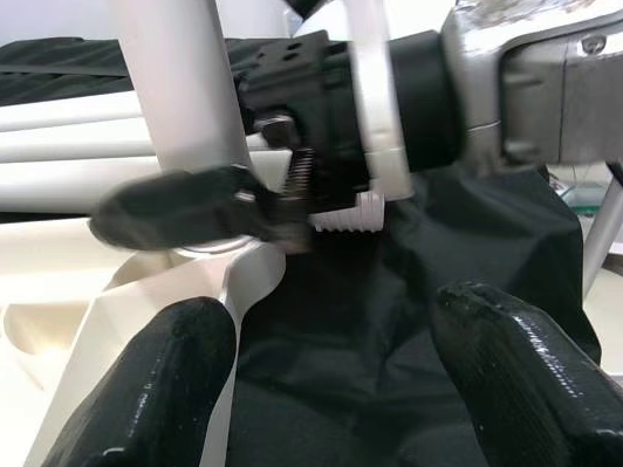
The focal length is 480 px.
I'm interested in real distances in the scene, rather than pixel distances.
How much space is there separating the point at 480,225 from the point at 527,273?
3.8 centimetres

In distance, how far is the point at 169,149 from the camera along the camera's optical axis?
19.5cm

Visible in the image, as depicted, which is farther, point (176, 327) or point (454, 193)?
point (454, 193)

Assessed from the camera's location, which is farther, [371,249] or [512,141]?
[371,249]

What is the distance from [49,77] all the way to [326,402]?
509 mm

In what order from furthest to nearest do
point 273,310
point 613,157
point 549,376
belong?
point 273,310 > point 613,157 > point 549,376

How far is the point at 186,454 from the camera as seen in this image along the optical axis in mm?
70

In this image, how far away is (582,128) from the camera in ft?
0.447

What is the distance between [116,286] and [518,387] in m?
0.146

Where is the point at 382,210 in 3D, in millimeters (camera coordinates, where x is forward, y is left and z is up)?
(269, -40, 13)

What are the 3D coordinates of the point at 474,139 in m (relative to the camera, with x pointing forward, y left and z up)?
(0.146, -0.049, 0.028)

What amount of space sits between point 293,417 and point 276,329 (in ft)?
0.146

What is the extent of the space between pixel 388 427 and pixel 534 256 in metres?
0.130

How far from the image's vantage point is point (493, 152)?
14.7 centimetres

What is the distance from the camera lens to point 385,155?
0.146 m

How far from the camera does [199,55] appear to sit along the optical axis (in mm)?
177

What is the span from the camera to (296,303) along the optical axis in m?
0.224

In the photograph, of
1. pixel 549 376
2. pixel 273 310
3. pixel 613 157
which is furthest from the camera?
pixel 273 310

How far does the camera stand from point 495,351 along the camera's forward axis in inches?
2.99

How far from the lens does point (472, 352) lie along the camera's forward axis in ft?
0.276

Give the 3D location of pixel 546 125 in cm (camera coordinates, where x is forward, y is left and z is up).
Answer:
(13.9, -6.7, 3.1)

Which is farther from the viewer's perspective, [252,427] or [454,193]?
[454,193]
